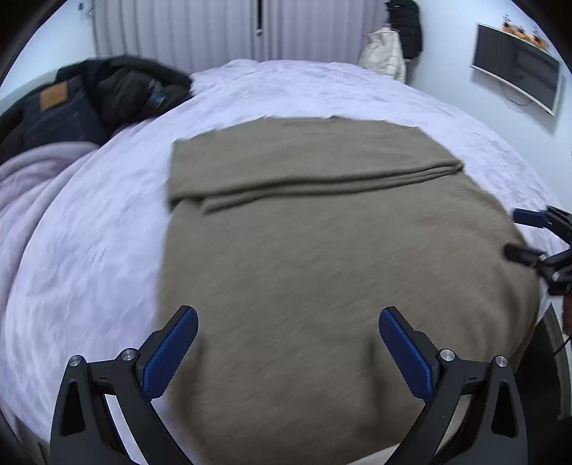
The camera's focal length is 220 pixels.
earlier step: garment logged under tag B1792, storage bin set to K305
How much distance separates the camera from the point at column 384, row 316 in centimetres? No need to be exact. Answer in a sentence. The point at column 384, row 316 appears at a camera distance of 10 cm.
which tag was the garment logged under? B1792
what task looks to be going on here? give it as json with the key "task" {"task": "folding a garment on a bed"}
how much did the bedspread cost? can't tell from the photo
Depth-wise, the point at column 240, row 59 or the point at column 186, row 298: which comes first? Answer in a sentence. Weighing the point at column 240, row 59 against the point at column 186, row 298 for camera distance, the nearer is the point at column 186, row 298.
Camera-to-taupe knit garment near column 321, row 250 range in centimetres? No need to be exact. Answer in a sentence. The picture puts the taupe knit garment near column 321, row 250 at a depth of 17 cm.
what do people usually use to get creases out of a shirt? an iron
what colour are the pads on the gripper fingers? blue
